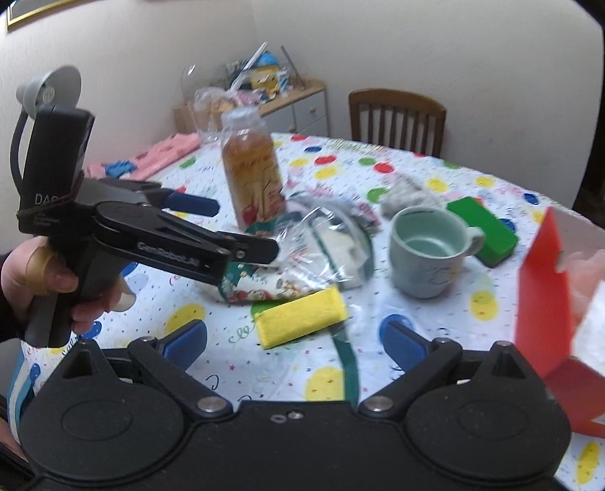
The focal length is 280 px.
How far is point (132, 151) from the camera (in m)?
0.793
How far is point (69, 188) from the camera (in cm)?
11.5
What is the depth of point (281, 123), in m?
0.931
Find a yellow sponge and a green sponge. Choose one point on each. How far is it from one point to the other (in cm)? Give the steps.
Yellow sponge: pixel (299, 317), depth ~ 26.7 cm
Green sponge: pixel (501, 241), depth ~ 29.0 cm
Offset across the image ~ 27.0 cm
Depth offset = 29.0 - 26.7 = 2.3 cm
Distance = sqrt(offset across the image**2 + depth offset**2) = sqrt(27.0**2 + 2.3**2) = 27.1 cm
